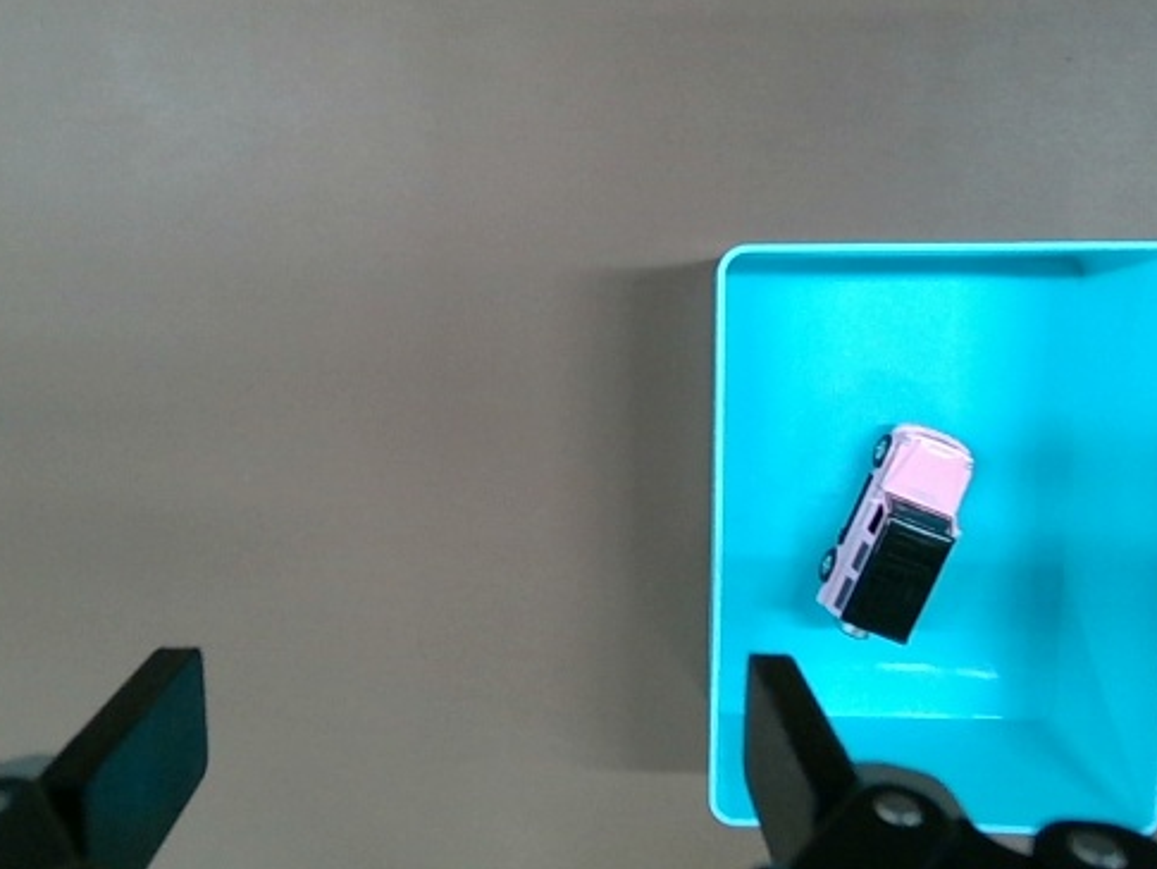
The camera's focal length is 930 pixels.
For the sentence 'the teal bin at [1050, 356] is ___ than the pink jeep toy', which word would give a correct statement, smaller or bigger?
=> bigger
If you guide a person sharing the camera's view toward the pink jeep toy by clock directions, with 12 straight ahead, is it closer to 9 o'clock or 3 o'clock?
=> 3 o'clock
If the pink jeep toy were tagged 'small' and the teal bin at [1050, 356] tagged 'large', would the tags be wrong?
=> no
